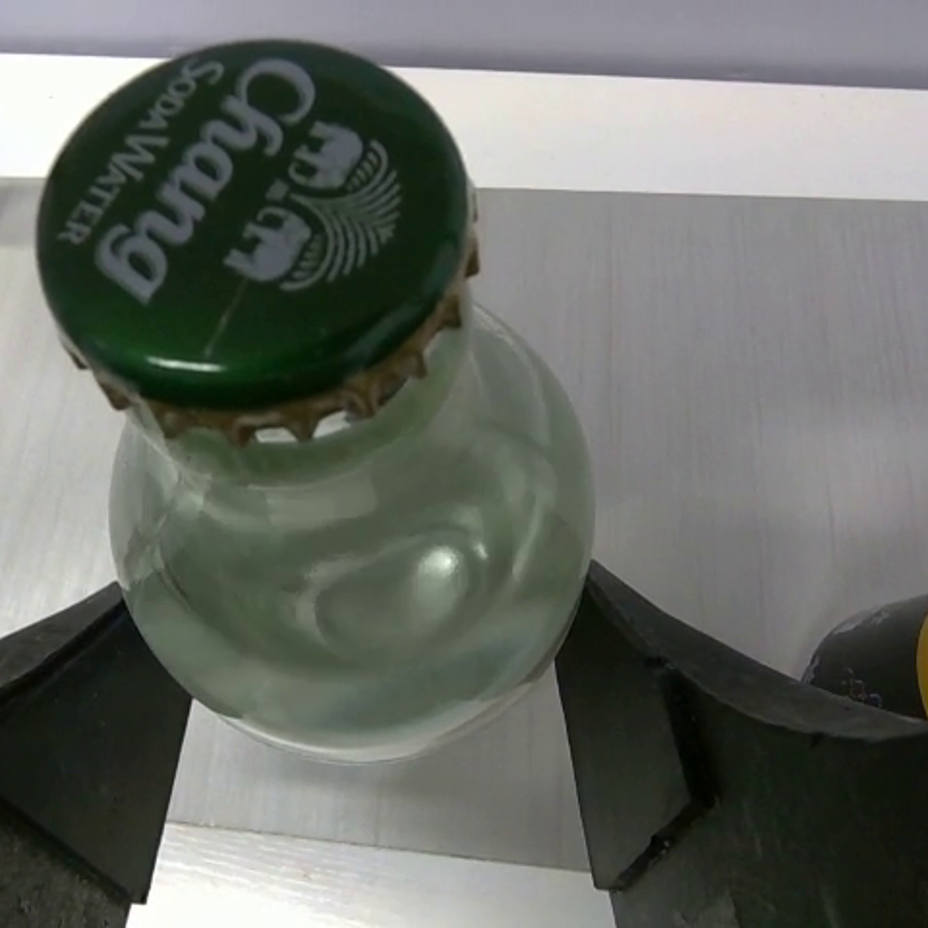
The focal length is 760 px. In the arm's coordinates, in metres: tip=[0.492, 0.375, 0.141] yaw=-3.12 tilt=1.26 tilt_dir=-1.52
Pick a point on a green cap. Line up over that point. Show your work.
Green cap: pixel (254, 223)
Where the gripper would land: (377, 554)
Error right in the image ≈ 0.004 m
Error up in the image ≈ 0.002 m
Image right, in the arm's axes = (cos(yaw), sin(yaw)) = (cos(-3.12), sin(-3.12)) = (-1.000, -0.022)
Image up, in the arm's axes = (-sin(yaw), cos(yaw)) = (0.022, -1.000)
Move = error right × image right + error up × image up = 0.004 × (-1.000, -0.022) + 0.002 × (0.022, -1.000) = (-0.004, -0.002) m
Goal = tip + move = (0.492, 0.375) + (-0.004, -0.002) = (0.488, 0.373) m
Distance to move = √((-0.004)² + (-0.002)²) = 0.004 m
Lined up already (within 0.02 m)? 0.004 < 0.02, so yes
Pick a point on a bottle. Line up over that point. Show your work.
Bottle: pixel (352, 507)
Where the gripper would land: (377, 554)
Error right in the image ≈ 0.008 m, ignoring height (the point only appears left of the landing spot because of the viewpoint)
Error up in the image ≈ -0.013 m, ignoring height (the point only appears above the landing spot because of the viewpoint)
Image right, in the arm's axes = (cos(yaw), sin(yaw)) = (cos(-3.12), sin(-3.12)) = (-1.000, -0.022)
Image up, in the arm's axes = (-sin(yaw), cos(yaw)) = (0.022, -1.000)
Move = error right × image right + error up × image up = 0.008 × (-1.000, -0.022) + (-0.013) × (0.022, -1.000) = (-0.008, 0.013) m
Goal = tip + move = (0.492, 0.375) + (-0.008, 0.013) = (0.484, 0.388) m
Distance to move = √((-0.008)² + 0.013²) = 0.015 m
Lined up already (within 0.02 m)? 0.015 < 0.02, so yes
